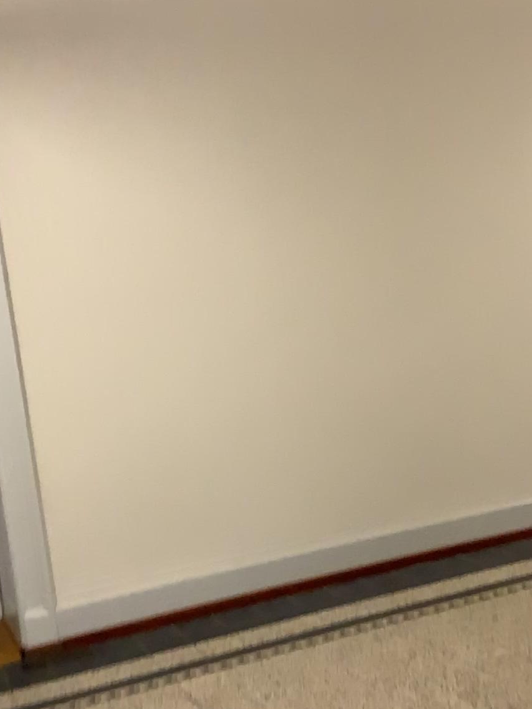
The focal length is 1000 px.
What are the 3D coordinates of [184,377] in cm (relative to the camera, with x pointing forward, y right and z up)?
(489, -40, -11)

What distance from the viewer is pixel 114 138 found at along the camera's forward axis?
4786 mm

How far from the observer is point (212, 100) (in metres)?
4.96

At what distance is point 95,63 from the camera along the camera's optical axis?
4.76m

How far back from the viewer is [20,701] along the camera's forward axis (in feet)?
13.2

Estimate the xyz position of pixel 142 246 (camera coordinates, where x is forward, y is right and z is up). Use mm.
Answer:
(4826, -593, 516)

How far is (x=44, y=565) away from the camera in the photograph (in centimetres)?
461

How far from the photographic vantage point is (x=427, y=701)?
3527 millimetres

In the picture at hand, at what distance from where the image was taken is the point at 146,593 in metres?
4.79

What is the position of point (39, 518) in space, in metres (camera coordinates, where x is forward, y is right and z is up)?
(4.60, -1.05, -0.76)

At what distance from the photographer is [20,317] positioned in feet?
15.1

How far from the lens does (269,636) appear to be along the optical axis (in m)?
4.51
